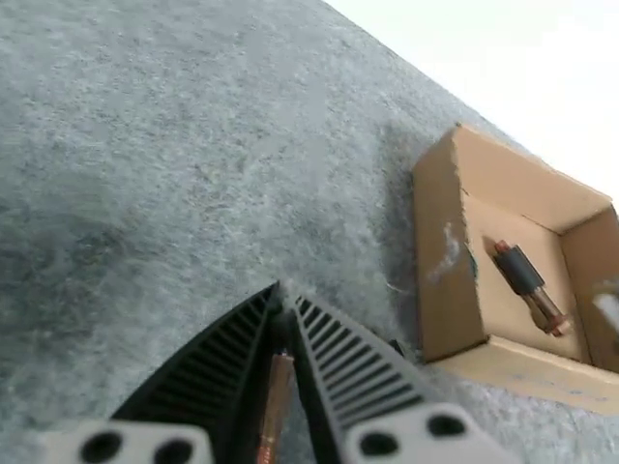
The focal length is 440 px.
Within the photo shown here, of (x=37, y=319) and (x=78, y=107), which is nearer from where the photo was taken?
(x=37, y=319)

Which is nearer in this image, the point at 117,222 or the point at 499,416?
the point at 117,222

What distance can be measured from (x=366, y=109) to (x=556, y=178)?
0.485 feet

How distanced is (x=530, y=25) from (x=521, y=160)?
0.129 m

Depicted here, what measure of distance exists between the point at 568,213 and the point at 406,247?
15.4 centimetres

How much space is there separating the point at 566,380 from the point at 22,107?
315 mm

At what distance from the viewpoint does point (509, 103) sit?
0.404 metres

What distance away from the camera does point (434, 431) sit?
0.241 ft

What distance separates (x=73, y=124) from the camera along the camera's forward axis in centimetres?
22.5

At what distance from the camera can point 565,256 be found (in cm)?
35.6

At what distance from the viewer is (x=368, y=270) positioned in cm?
26.3

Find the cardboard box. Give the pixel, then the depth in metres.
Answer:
(440, 251), 0.261 metres

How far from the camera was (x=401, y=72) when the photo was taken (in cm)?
39.3

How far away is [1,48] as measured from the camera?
0.228 metres

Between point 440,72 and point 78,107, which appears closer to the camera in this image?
point 78,107

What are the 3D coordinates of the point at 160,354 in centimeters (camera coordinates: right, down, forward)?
(-6.4, 5.3, 18.9)

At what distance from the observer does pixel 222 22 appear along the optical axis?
1.037 feet

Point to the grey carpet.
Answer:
(146, 145)

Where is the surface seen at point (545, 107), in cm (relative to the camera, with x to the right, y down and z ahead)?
(21.4, -11.2, 39.5)

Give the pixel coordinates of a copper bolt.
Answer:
(276, 400)
